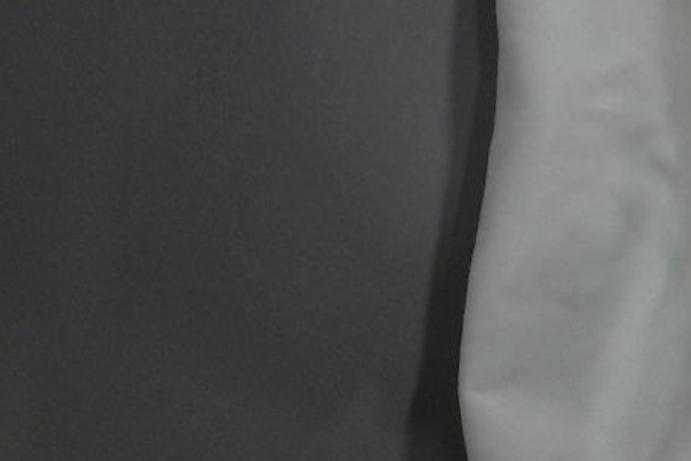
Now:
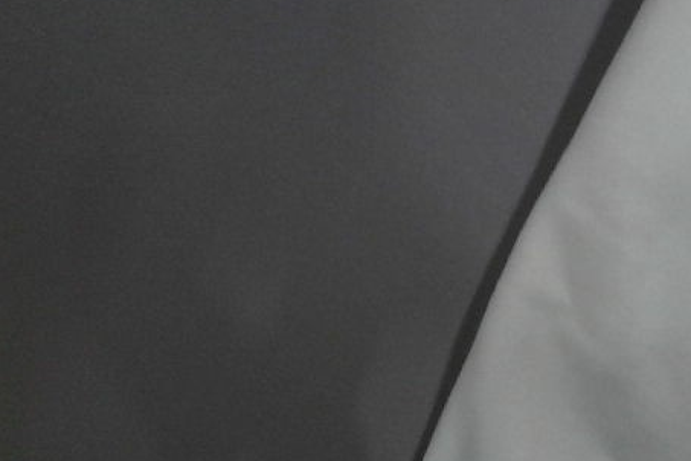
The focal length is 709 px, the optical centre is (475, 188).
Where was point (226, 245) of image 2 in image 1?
out of view
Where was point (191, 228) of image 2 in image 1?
out of view
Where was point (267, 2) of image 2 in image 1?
out of view
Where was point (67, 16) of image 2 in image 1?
out of view
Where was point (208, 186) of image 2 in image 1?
out of view
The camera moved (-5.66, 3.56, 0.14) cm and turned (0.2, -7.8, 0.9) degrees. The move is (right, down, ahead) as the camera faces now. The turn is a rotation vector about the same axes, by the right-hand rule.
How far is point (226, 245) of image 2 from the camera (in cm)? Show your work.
Match in image 1: out of view, so can't triangulate
Depth ~ 14.6 cm
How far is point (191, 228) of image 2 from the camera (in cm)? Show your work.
Match in image 1: out of view, so can't triangulate
Depth ~ 14.6 cm
